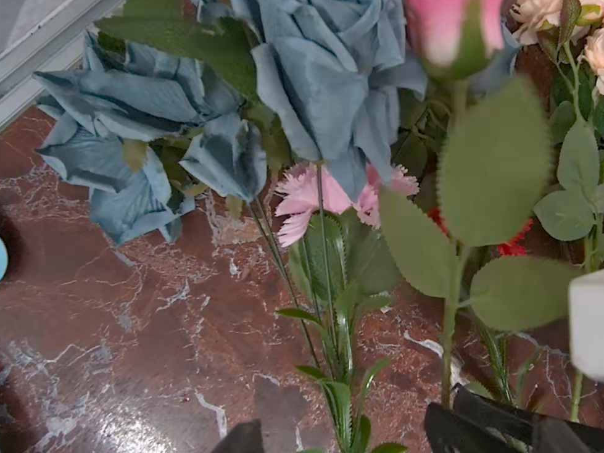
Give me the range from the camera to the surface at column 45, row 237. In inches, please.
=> It's 10.8 in away.
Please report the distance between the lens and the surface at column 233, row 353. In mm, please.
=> Roughly 270 mm.
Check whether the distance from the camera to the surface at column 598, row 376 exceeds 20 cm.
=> no
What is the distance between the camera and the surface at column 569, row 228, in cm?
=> Maybe 24.7 cm.
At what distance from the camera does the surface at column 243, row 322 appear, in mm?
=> 272 mm.
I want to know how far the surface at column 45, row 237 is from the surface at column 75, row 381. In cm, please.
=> approx 7.7 cm
